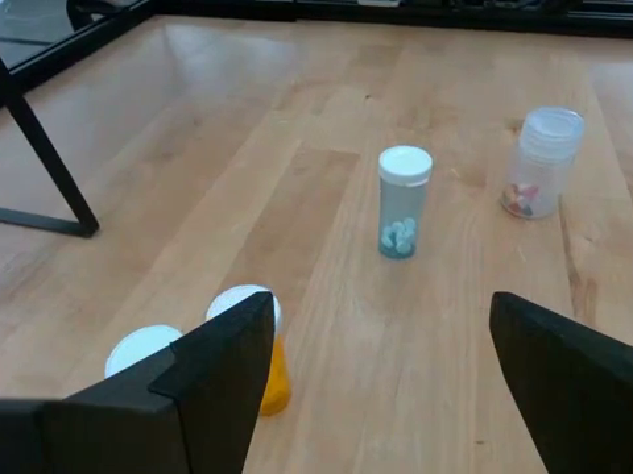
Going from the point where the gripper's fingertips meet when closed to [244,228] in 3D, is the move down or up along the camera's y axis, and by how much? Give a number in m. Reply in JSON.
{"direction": "up", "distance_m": 0.025}

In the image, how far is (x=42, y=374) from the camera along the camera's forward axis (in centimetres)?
20.8

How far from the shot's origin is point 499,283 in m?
0.227

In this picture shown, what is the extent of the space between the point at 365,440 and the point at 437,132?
0.248 m

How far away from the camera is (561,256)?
0.780 ft

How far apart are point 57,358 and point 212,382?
0.184 meters

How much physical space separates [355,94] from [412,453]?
1.032ft

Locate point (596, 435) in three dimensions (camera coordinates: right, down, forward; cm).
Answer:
(4.5, 3.2, 6.5)

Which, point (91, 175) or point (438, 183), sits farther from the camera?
point (91, 175)

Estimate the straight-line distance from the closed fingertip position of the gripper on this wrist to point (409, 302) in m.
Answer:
0.120

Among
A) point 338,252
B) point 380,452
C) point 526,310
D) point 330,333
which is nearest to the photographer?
point 526,310

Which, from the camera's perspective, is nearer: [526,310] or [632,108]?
[526,310]

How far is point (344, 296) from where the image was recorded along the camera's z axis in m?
0.229

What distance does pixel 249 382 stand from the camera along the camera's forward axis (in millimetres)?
89

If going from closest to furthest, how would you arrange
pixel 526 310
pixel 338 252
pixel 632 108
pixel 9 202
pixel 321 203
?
1. pixel 526 310
2. pixel 338 252
3. pixel 321 203
4. pixel 9 202
5. pixel 632 108

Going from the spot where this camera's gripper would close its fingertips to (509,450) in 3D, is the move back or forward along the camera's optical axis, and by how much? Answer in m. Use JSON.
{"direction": "forward", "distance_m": 0.058}

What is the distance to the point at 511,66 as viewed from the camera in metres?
0.416

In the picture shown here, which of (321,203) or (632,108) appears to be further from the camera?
(632,108)

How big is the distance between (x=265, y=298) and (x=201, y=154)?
260 millimetres

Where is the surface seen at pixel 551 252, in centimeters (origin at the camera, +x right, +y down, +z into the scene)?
(13.7, 0.9, 24.0)

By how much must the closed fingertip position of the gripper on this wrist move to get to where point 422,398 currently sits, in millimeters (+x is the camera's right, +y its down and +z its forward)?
(31, 51, 77)

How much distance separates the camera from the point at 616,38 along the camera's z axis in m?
0.451

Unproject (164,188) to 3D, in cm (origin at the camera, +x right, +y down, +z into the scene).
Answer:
(-10.7, -3.4, 30.9)

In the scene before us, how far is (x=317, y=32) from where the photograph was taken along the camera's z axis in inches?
20.18

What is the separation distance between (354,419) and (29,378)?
0.508ft

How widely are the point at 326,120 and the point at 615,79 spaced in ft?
0.914

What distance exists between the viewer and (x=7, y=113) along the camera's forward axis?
1.340ft
